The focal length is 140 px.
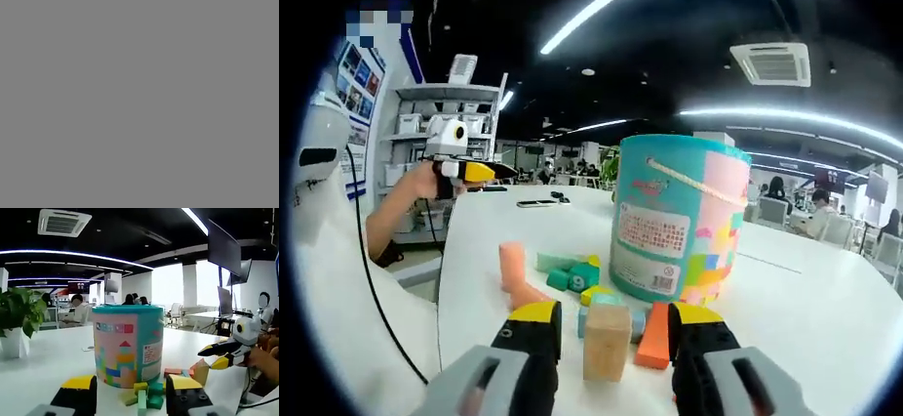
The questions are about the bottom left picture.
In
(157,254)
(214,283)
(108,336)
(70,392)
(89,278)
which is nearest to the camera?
(70,392)

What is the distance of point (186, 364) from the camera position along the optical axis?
44.2cm

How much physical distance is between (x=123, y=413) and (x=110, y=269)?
21.334 feet

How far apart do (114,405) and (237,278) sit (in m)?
1.932

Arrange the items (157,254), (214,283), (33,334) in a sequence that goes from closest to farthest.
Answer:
(33,334)
(214,283)
(157,254)

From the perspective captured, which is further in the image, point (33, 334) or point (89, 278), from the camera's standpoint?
point (89, 278)

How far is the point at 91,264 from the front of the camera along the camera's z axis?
5428mm

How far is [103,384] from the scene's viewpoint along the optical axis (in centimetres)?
31.1

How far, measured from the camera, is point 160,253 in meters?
4.850

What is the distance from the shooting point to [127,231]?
3.241m

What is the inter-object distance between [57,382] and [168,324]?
182.36 inches

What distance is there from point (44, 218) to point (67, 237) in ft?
5.299

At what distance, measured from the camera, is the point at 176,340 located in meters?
0.764

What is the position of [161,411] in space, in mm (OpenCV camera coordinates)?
(51, 199, 219)

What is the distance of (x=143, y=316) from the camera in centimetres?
29.4

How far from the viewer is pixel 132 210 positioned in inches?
89.37

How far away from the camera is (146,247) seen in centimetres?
435.4

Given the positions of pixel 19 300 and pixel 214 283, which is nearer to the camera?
pixel 19 300

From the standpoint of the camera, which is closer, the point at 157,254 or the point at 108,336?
the point at 108,336

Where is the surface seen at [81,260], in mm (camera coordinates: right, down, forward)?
(-2358, -2183, 5063)

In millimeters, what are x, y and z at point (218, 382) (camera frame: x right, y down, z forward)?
(227, 195, 298)

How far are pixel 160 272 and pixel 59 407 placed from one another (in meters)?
6.214

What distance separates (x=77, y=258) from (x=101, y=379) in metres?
5.478
